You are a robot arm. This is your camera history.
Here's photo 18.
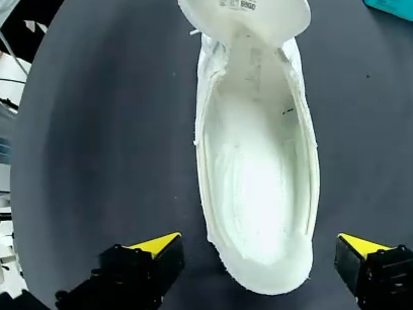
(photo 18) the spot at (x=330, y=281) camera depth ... 174 millimetres
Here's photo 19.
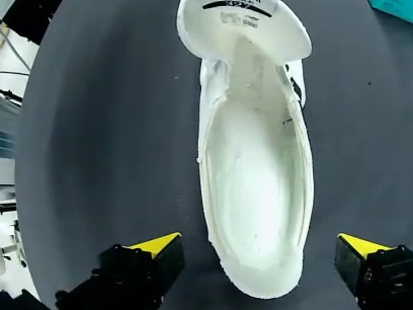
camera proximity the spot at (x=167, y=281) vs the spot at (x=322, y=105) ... the spot at (x=167, y=281)
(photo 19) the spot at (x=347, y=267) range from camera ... 76 millimetres
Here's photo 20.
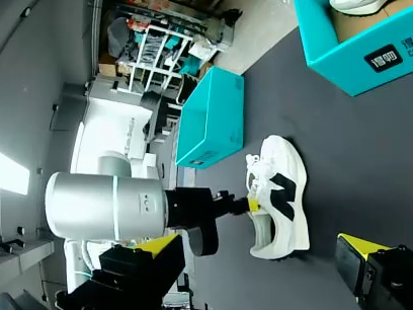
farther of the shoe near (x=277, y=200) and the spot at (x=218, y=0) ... the spot at (x=218, y=0)
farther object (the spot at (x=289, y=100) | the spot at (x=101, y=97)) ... the spot at (x=101, y=97)
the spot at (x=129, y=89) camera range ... 4791 millimetres
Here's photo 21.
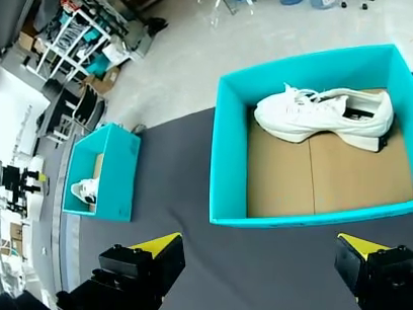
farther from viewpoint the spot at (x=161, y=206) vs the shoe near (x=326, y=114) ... the spot at (x=161, y=206)
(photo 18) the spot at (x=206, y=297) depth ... 194 millimetres
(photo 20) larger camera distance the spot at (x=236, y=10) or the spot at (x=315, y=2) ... the spot at (x=236, y=10)
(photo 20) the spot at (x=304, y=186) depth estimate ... 420 millimetres
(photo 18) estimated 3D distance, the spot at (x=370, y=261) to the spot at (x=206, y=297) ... 189 millimetres
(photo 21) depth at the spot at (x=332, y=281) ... 294 millimetres
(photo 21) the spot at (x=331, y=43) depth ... 1301 millimetres
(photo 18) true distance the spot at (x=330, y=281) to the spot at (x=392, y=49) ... 350 millimetres
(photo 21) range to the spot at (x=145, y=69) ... 2748 millimetres
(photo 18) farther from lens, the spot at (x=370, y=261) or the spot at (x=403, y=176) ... the spot at (x=403, y=176)
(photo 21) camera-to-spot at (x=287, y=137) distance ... 419 millimetres
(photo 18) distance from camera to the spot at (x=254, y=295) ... 186 millimetres
